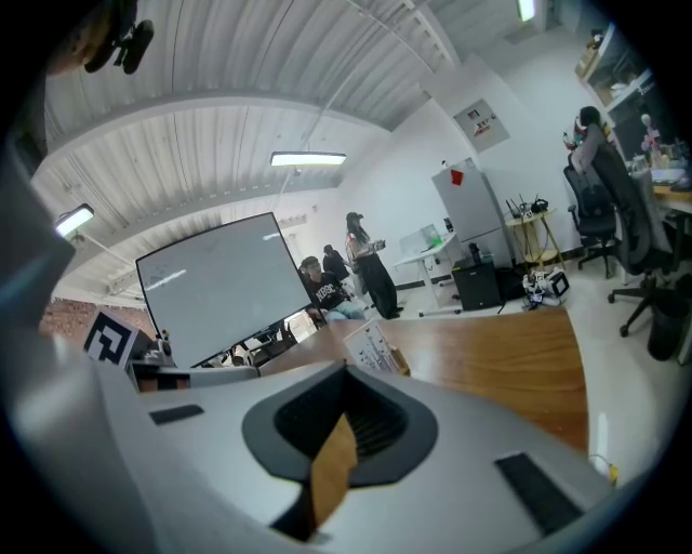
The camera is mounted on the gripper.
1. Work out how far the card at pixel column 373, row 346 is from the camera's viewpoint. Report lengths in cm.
Around 33.3 cm.
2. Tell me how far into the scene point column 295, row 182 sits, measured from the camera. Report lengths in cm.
Around 305.7 cm.
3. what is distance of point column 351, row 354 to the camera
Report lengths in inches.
Around 12.3 in.
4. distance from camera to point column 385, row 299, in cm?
Around 225.0 cm.
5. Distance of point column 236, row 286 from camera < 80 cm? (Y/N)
N.
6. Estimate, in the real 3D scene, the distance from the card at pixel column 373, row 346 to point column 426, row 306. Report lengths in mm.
Around 2138 mm.
